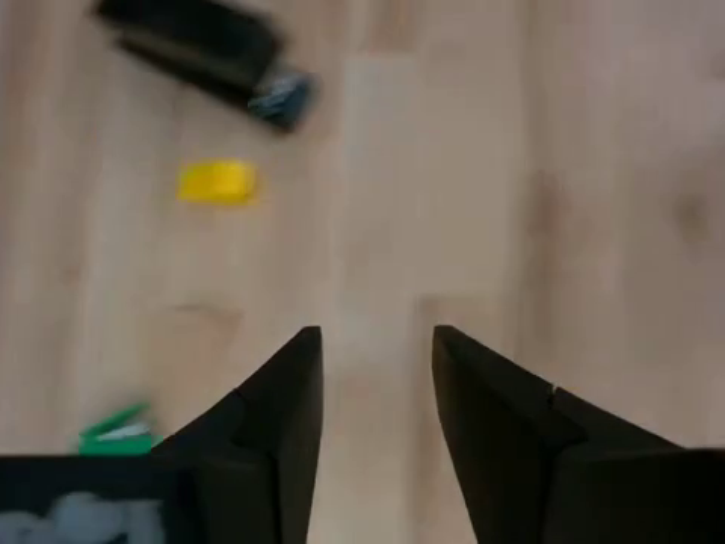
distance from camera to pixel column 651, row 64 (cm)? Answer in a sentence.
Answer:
It's roughly 25.1 centimeters from the lens.
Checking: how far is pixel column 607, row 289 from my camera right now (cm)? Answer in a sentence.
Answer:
I'd estimate 23.5 centimeters.
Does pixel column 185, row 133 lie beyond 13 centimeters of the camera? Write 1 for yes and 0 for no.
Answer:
1
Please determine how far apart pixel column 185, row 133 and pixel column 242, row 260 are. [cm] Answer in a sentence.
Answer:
They're about 8.0 centimeters apart.
